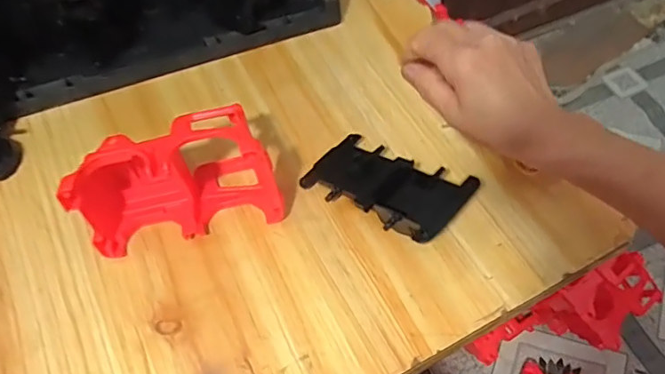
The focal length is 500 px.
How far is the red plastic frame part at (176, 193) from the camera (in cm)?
41.8
